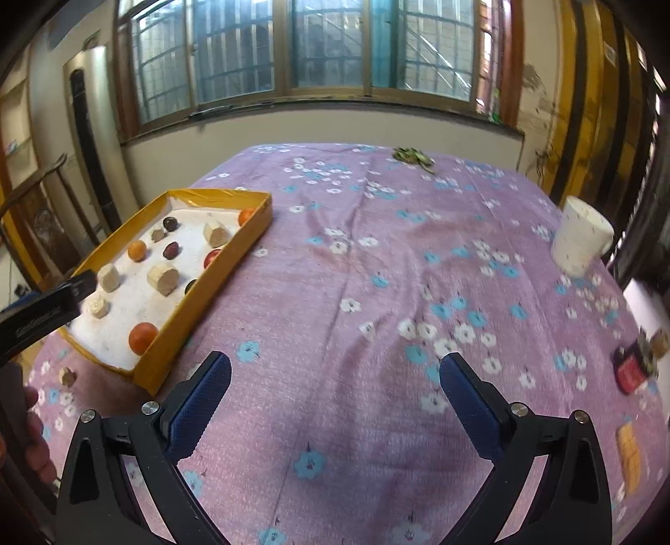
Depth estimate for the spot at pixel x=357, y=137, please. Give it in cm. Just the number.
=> 120.5
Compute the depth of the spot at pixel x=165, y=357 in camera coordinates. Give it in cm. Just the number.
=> 18.4
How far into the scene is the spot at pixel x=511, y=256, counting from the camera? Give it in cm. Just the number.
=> 31.0
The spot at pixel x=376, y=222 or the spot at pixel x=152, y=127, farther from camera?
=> spot at pixel x=152, y=127
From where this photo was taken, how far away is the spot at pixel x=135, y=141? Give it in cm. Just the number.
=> 127.4
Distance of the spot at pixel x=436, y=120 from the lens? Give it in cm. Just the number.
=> 106.2
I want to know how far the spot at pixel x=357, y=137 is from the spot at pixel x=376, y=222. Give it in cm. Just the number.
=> 107.5
